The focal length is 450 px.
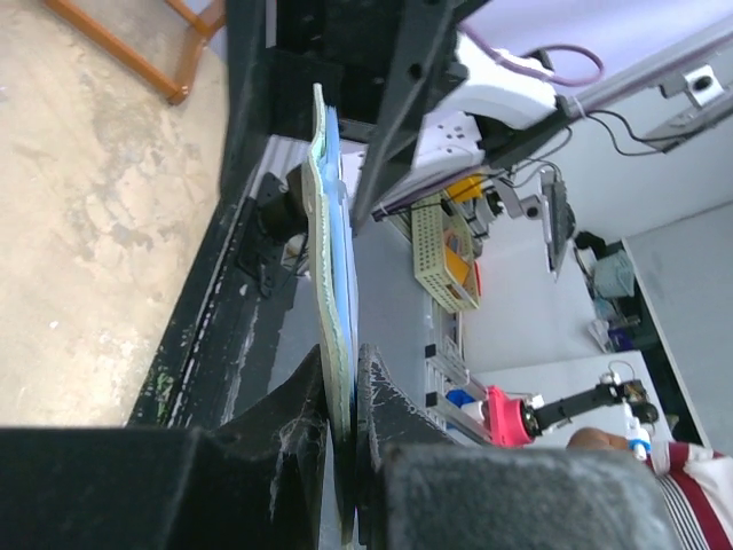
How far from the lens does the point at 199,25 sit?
0.665 metres

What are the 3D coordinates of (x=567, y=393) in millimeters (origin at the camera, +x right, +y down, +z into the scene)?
(1140, 669, 2588)

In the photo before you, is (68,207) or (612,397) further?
(612,397)

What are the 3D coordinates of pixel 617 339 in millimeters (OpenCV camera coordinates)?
(1602, 396, 2884)

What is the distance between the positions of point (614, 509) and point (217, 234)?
0.616 m

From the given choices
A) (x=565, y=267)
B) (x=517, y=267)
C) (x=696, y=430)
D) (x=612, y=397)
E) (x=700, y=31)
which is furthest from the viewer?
(x=517, y=267)

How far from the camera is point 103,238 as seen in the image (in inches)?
18.23

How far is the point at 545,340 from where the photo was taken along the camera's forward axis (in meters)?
2.923

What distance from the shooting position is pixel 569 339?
2832 millimetres

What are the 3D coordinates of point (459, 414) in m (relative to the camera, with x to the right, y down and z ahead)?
(0.190, 0.293, 0.965)

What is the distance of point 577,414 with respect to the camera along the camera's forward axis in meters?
1.063

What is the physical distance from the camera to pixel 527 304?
10.355 feet

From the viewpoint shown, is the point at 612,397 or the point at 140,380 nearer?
the point at 140,380

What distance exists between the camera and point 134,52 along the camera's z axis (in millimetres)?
553

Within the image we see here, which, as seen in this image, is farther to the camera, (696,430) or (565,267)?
(565,267)

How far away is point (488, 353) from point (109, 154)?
9.682ft

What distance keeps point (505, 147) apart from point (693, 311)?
2.900 m

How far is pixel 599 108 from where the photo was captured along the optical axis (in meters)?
0.775

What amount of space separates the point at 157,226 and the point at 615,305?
314.6 centimetres

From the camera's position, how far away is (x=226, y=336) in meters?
0.551

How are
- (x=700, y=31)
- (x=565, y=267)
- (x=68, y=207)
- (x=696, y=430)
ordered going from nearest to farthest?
(x=68, y=207) → (x=700, y=31) → (x=696, y=430) → (x=565, y=267)

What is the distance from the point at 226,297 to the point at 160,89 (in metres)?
0.292

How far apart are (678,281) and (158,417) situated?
3308 mm
